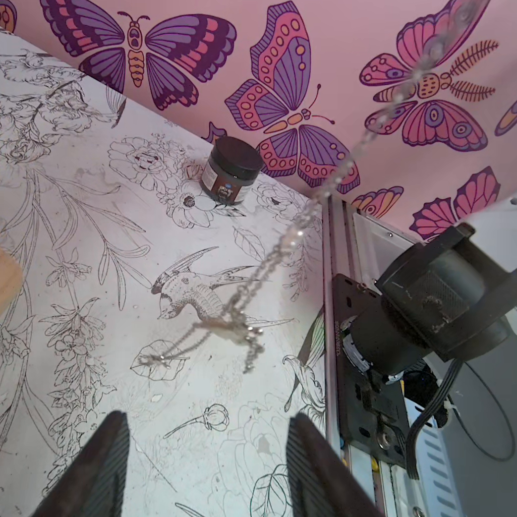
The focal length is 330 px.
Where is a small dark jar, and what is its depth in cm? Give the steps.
Pixel: (234, 164)
Edge pixels: (214, 200), (245, 142)
Span in pixels = √((245 - 214)² + (200 - 142)²) = 66 px
Real span ≈ 8.5 cm
Depth = focal length × real span / span in pixels = 330 × 8.5 / 66 = 42.5 cm
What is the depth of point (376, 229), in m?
0.579
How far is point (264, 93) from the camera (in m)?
0.537
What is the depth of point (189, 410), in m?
0.256
